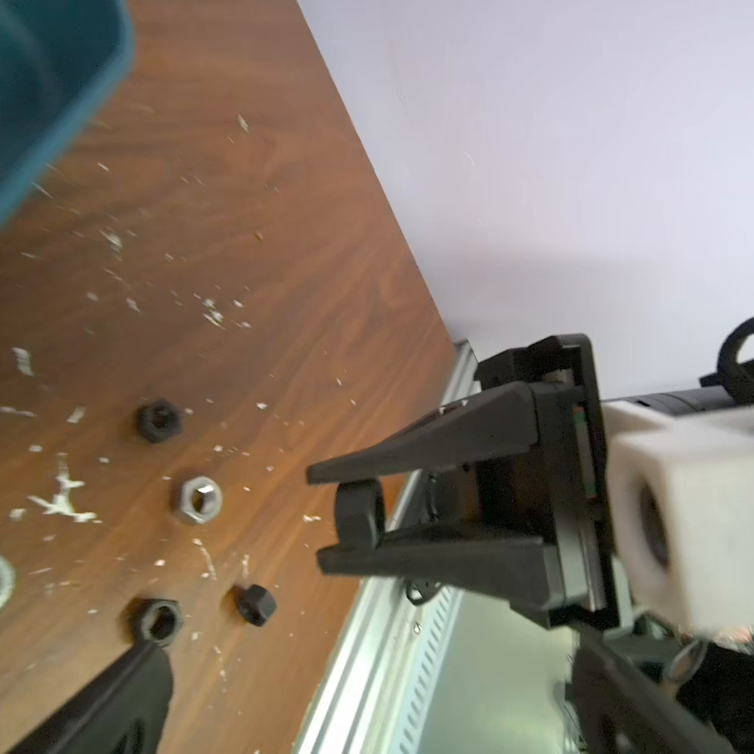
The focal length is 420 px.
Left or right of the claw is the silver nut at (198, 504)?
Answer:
left
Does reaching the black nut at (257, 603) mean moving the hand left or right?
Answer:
left
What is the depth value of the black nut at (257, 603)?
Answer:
about 24.9 cm
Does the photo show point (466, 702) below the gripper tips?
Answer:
yes
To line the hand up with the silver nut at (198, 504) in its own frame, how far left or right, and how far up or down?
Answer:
9.9 cm left and 7.3 cm down
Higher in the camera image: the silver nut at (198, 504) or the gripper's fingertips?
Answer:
the silver nut at (198, 504)
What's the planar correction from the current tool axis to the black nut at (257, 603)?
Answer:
6.3 cm left and 11.9 cm down
